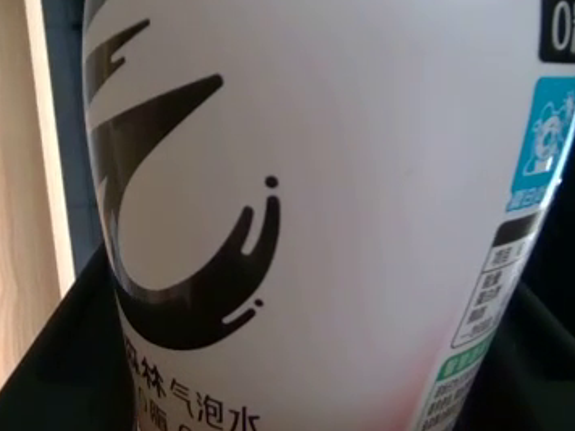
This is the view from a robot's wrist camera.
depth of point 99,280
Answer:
approx. 9.8 cm
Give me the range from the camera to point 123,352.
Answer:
approx. 8.7 cm
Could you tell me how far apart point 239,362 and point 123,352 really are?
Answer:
approx. 2.8 cm
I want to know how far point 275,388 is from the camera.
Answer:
approx. 7.0 cm
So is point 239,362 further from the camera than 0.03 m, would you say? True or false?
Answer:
true
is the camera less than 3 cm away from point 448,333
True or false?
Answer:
false
